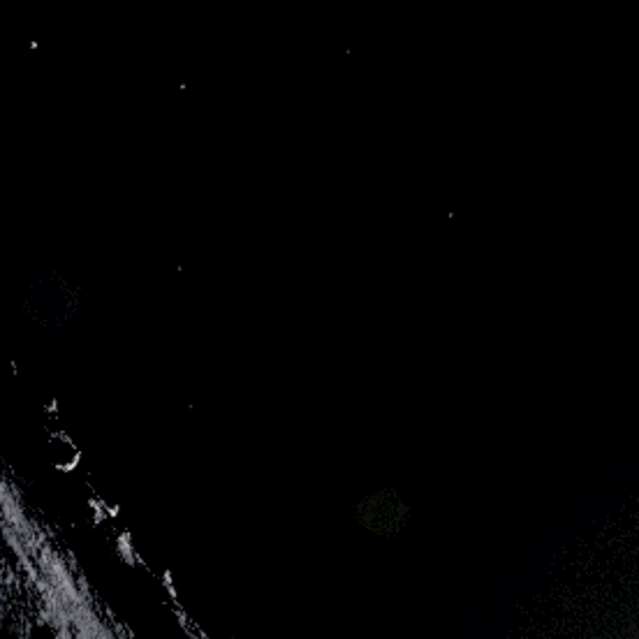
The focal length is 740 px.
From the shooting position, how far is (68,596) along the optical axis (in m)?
38.8

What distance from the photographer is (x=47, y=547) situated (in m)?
44.2

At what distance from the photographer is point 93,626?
39290 millimetres

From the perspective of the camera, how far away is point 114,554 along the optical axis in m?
60.5

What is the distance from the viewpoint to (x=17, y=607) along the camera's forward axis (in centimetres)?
2785

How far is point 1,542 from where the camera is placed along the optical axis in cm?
3333
